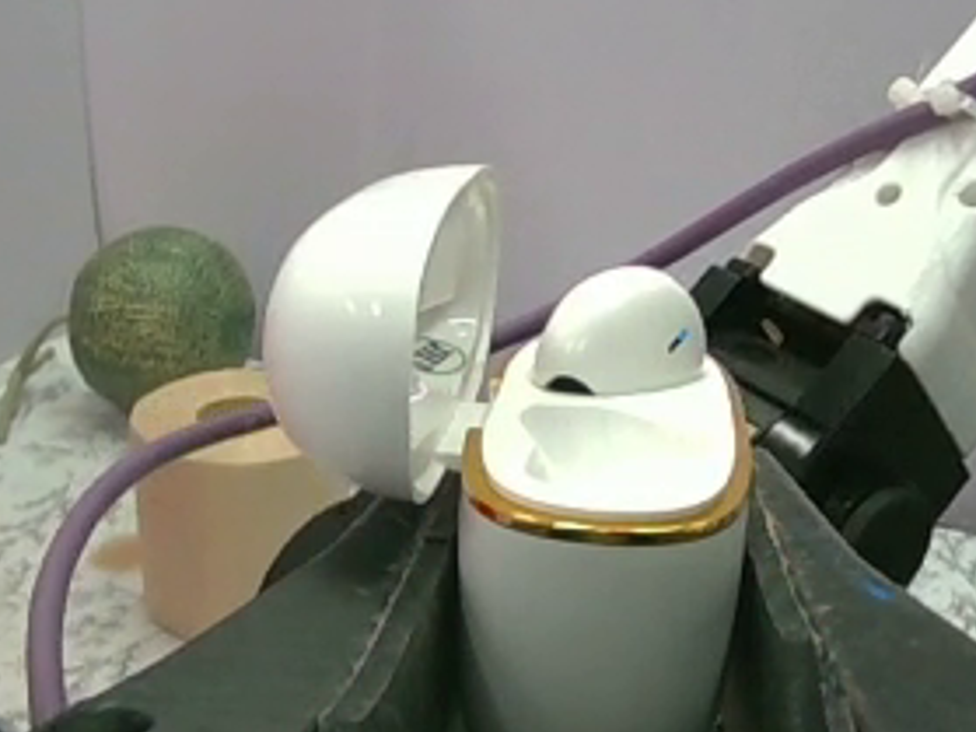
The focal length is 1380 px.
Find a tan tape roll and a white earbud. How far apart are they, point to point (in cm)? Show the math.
Tan tape roll: pixel (218, 509), depth: about 64.7 cm
White earbud: pixel (624, 334), depth: about 12.6 cm
Offset across the image: about 21.0 cm
Depth offset = 64.7 - 12.6 = 52.1 cm
Distance = sqrt(offset across the image^2 + depth offset^2) = sqrt(21.0^2 + 52.1^2) = 56.2 cm
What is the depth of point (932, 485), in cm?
33.8
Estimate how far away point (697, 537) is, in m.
0.110
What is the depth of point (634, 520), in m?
0.109
